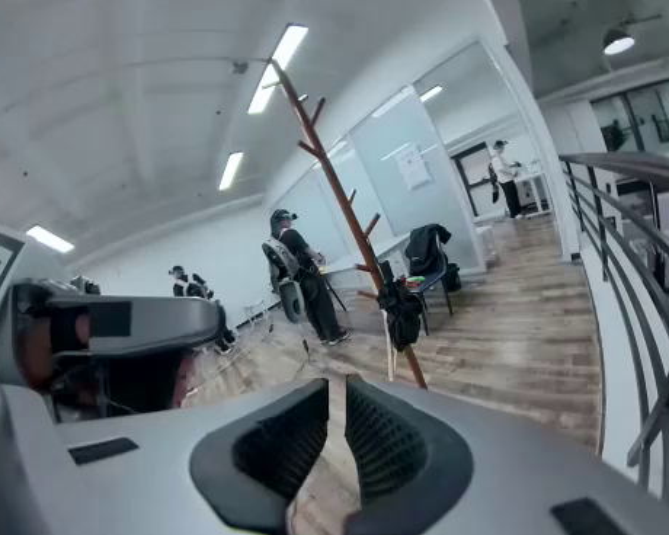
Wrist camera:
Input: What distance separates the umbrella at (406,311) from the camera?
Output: Around 0.65 m.
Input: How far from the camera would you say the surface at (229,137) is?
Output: 3.78 m.
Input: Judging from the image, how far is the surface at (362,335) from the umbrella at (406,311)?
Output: It's about 1.95 m.
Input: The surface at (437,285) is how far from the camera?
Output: About 2.84 m from the camera.
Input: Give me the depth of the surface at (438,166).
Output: Approximately 2.46 m.
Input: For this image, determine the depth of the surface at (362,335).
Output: That's 2.49 m.
